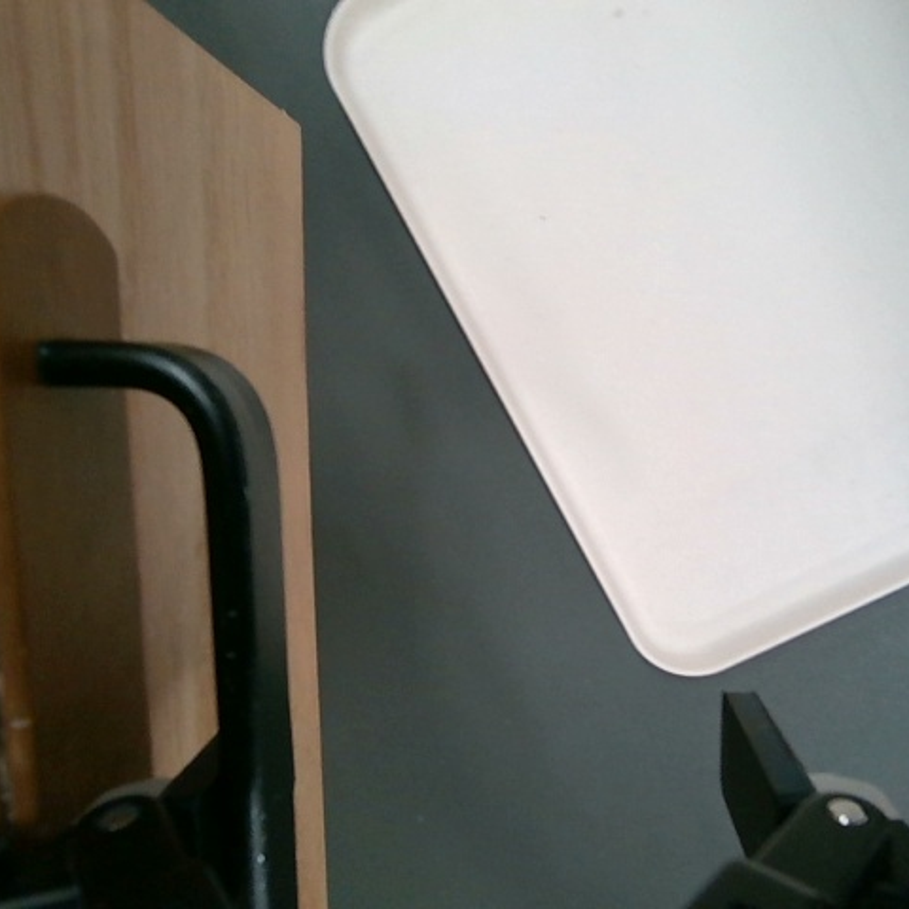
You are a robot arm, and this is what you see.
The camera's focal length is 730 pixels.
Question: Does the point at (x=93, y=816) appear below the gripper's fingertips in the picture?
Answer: Yes.

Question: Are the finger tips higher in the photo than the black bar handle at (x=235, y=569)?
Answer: No.

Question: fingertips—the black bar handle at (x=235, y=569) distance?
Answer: 69 mm.

